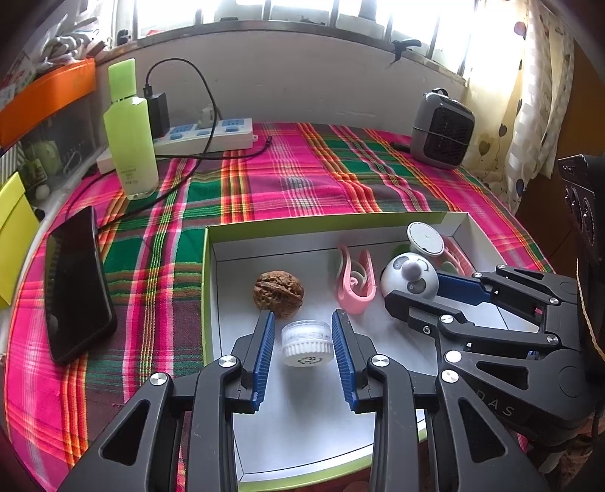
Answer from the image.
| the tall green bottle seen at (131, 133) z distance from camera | 155 mm |
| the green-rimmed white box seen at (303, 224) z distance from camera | 156 mm |
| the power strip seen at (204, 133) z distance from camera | 270 mm |
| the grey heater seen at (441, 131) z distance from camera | 294 mm |
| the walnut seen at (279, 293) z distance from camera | 128 mm |
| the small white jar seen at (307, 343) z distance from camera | 107 mm |
